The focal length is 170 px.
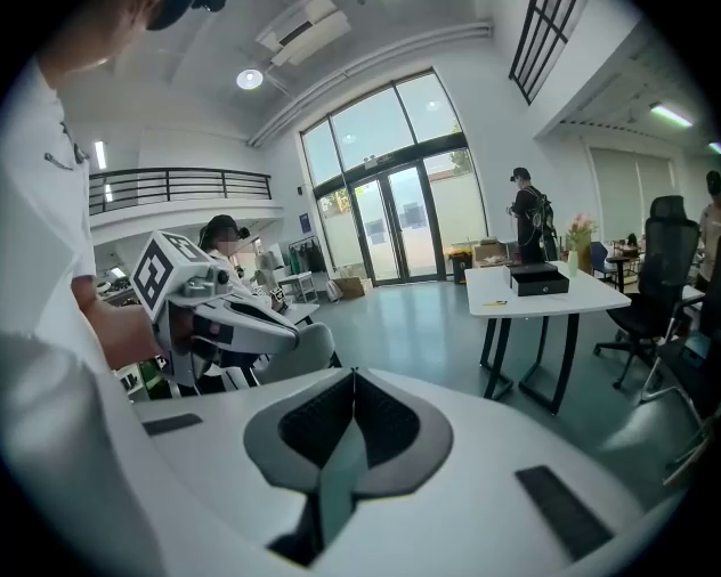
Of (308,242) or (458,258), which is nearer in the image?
(458,258)

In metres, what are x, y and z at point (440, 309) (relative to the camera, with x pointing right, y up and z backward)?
(1.123, -0.298, -2.270)

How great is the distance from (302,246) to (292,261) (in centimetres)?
45.6

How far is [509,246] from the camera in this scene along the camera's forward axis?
81.49 inches

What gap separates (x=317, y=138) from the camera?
11.162 feet

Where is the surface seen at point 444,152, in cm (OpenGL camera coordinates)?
(160.2, 257.2, -254.2)

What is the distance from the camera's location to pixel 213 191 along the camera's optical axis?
2.74 metres

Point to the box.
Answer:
(540, 278)

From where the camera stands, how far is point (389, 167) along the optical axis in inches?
119.22

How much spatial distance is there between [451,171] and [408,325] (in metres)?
2.97

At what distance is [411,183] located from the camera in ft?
9.99

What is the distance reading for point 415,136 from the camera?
2630 mm

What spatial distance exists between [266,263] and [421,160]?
4630mm

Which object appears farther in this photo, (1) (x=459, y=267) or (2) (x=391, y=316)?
(1) (x=459, y=267)

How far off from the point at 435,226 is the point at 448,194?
2.237 ft

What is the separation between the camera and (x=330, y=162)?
11.538 feet

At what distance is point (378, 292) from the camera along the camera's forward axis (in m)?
3.67
